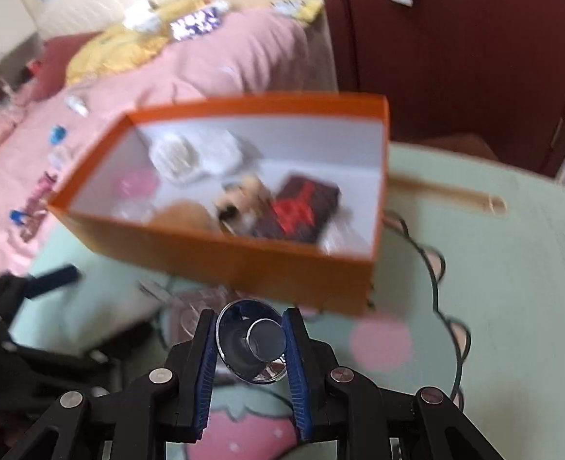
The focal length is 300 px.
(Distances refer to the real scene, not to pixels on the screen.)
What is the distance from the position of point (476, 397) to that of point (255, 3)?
1.01 meters

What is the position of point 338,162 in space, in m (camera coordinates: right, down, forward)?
(0.046, -0.054, 0.234)

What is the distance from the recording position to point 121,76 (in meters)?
0.70

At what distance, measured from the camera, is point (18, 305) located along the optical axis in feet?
0.50

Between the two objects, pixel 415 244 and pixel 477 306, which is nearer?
pixel 477 306

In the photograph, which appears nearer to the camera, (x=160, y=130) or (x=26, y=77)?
(x=160, y=130)

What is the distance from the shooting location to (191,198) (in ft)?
0.82

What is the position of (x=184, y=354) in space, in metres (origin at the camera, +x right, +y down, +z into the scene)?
(-0.031, 0.040, 0.086)

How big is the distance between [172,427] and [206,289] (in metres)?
0.13

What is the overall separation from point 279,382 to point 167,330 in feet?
0.25

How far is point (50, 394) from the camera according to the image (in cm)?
10.2

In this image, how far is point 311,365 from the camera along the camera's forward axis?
0.08 m

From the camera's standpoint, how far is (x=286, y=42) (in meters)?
0.60

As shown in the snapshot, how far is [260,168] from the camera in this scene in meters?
0.25

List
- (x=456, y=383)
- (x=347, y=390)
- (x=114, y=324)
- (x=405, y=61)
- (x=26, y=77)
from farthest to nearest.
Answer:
(x=26, y=77) > (x=405, y=61) > (x=114, y=324) > (x=456, y=383) > (x=347, y=390)

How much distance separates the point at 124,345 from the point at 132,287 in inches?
2.38

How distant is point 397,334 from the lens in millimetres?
155

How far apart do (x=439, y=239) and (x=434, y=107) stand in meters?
0.79

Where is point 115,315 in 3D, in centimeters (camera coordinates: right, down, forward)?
(-12.3, 6.3, 19.0)

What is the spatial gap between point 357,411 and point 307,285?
0.281 feet

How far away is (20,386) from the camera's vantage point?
90 millimetres

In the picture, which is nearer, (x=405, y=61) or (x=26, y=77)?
(x=405, y=61)

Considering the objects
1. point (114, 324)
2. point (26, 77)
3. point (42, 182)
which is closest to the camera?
point (114, 324)
